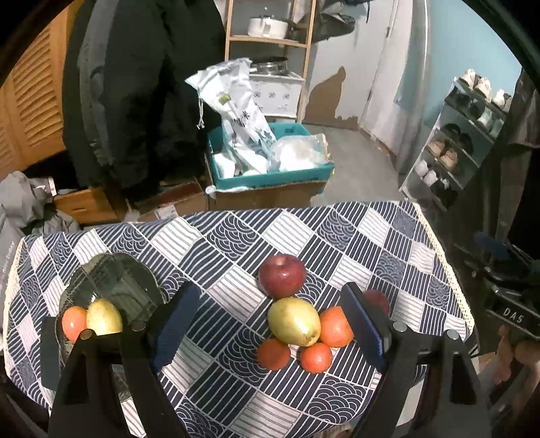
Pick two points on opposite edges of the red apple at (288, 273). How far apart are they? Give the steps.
Real span: about 7.0 cm
Opposite edges: (258, 282), (305, 268)
Span in the image = sqrt((305 - 258)^2 + (282 - 268)^2) = 49 px
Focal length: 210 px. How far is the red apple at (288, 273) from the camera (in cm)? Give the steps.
Depth = focal length * real span / span in the image = 210 * 7.0 / 49 = 30.0 cm
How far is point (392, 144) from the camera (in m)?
1.453
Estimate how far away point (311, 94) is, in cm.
138.1
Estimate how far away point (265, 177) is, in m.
0.525
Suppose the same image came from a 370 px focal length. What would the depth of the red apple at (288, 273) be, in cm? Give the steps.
Depth = focal length * real span / span in the image = 370 * 7.0 / 49 = 52.9 cm
